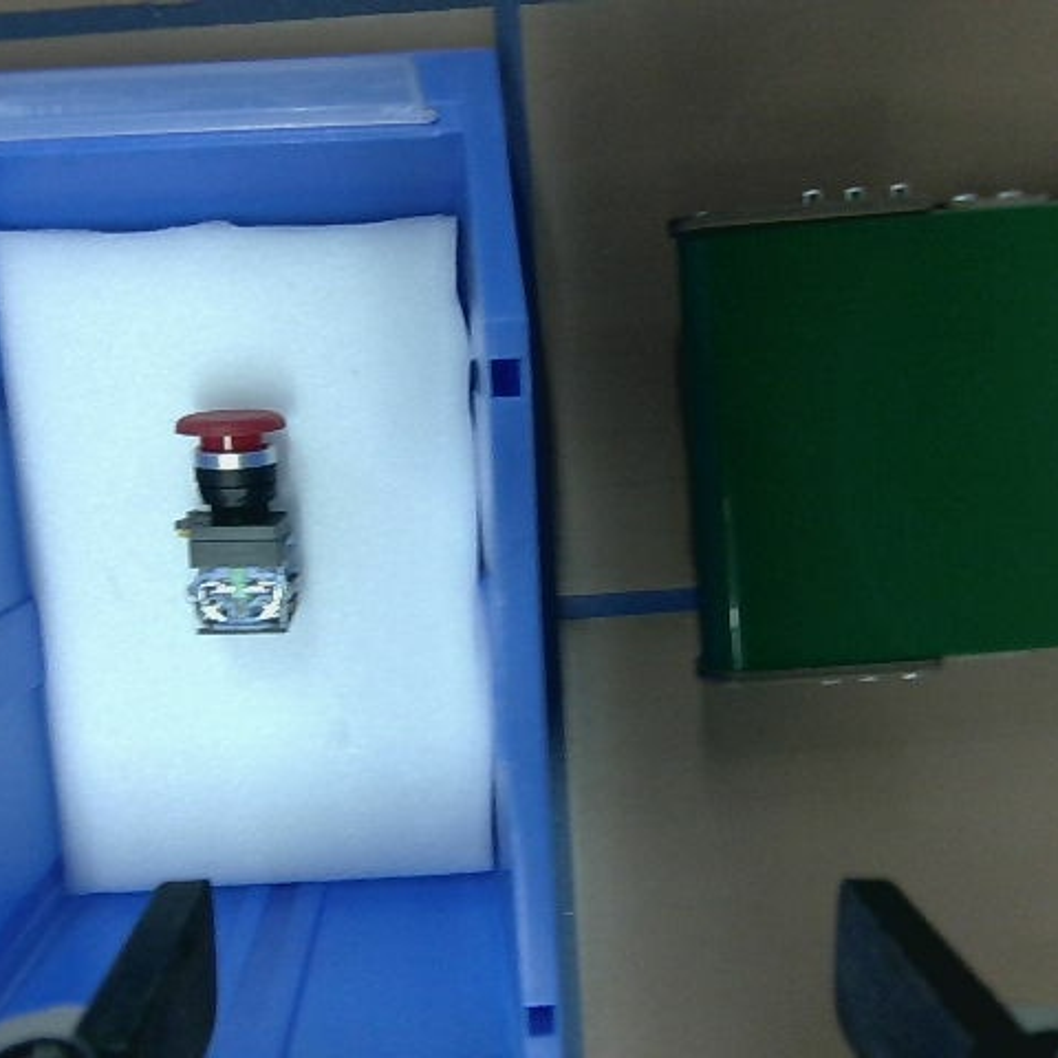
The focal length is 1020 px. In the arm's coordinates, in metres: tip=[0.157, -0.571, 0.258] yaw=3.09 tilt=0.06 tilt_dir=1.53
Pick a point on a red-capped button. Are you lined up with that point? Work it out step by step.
Red-capped button: at (225, 430)
Going straight down, the gripper lands at: (497, 645)
Error right in the picture: about -0.093 m
Error up in the picture: about 0.060 m
Picture right, in the arm's axes = (cos(yaw), sin(yaw)) = (cos(3.09), sin(3.09)) = (-0.999, 0.052)
Picture up, in the arm's axes = (-sin(yaw), cos(yaw)) = (-0.052, -0.999)
Move = error right * picture right + error up * picture up = -0.093 * (-0.999, 0.052) + 0.060 * (-0.052, -0.999) = (0.090, -0.065) m
New position = tip + move = (0.157, -0.571) + (0.090, -0.065) = (0.247, -0.636) m
Distance to move = sqrt(0.090^2 + (-0.065)^2) = 0.111 m
Lined up (within 0.02 m)? 0.111 >= 0.02, so no
